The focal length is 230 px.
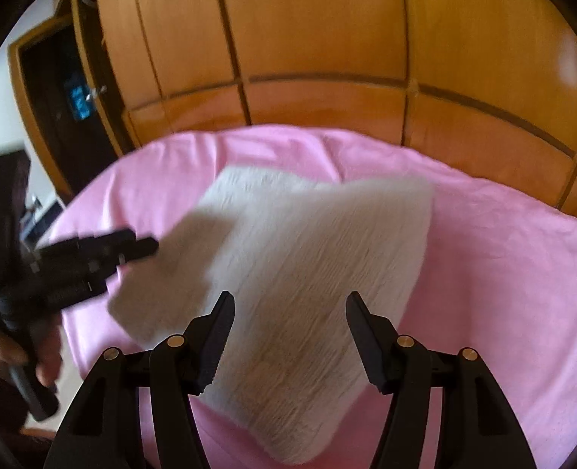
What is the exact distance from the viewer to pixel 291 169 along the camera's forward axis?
37.9cm

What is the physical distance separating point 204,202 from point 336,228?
152mm

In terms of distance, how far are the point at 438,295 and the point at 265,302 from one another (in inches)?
6.65

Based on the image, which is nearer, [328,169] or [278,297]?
[278,297]

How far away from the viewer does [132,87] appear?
66.1 centimetres

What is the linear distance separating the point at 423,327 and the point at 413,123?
14.44 inches

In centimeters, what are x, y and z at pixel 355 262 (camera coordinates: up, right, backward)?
(-2.1, 5.1, -17.1)

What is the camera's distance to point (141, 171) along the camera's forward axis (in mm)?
498

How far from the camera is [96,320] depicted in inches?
8.98

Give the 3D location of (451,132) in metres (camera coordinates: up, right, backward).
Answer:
(0.191, 0.302, -0.324)

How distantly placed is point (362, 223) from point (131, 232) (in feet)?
0.637

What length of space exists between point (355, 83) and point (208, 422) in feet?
1.770

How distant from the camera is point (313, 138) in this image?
416 mm

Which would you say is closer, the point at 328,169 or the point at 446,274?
the point at 446,274

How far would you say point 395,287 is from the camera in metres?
0.163

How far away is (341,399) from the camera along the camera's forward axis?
117 mm

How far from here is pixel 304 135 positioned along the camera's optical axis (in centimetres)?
43.1

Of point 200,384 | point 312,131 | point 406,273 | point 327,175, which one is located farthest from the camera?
point 312,131

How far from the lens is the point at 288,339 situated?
0.141 m

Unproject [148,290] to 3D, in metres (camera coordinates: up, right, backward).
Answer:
(-0.053, -0.133, -0.187)

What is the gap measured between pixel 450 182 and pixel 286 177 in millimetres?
274

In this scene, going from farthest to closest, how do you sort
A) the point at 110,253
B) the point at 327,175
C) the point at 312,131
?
1. the point at 312,131
2. the point at 327,175
3. the point at 110,253

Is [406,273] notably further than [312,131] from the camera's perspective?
No
